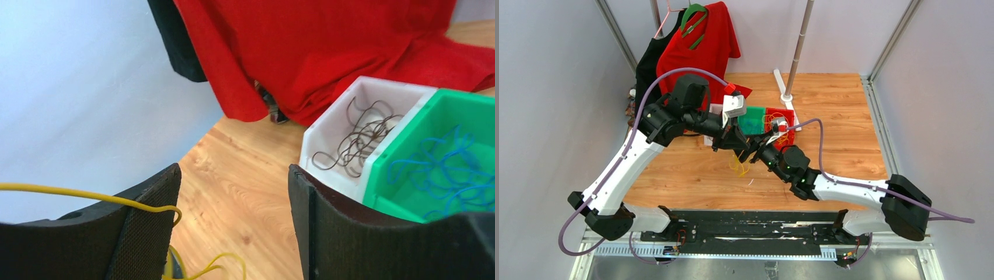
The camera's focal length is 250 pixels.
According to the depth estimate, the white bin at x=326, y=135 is 0.41m from the camera.
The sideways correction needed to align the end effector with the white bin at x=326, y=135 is 0.14m right.
